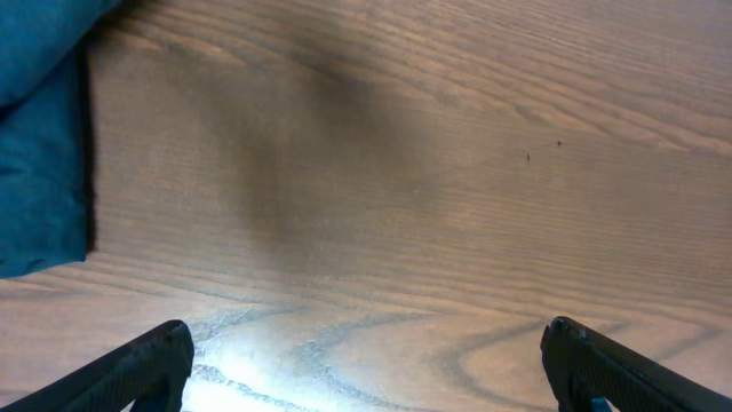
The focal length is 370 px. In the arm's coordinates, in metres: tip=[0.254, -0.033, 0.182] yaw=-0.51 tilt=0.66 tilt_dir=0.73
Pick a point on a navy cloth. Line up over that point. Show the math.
Navy cloth: pixel (44, 24)
Going straight down, the gripper lands at: (303, 289)
Offset right in the picture ≈ -0.148 m
Offset up in the picture ≈ 0.142 m
Picture right, in the arm's axes = (cos(yaw), sin(yaw)) = (cos(-0.51), sin(-0.51)) = (0.873, -0.488)
Picture up, in the arm's axes = (-sin(yaw), cos(yaw)) = (0.488, 0.873)
Move = offset right × picture right + offset up × picture up = -0.148 × (0.873, -0.488) + 0.142 × (0.488, 0.873) = (-0.060, 0.196) m
Target = tip + move = (0.254, -0.033) + (-0.060, 0.196) = (0.194, 0.163) m
Length of the move = √((-0.060)² + 0.196²) = 0.205 m
Already lined up (within 0.02 m)? 0.205 ≥ 0.02, so no
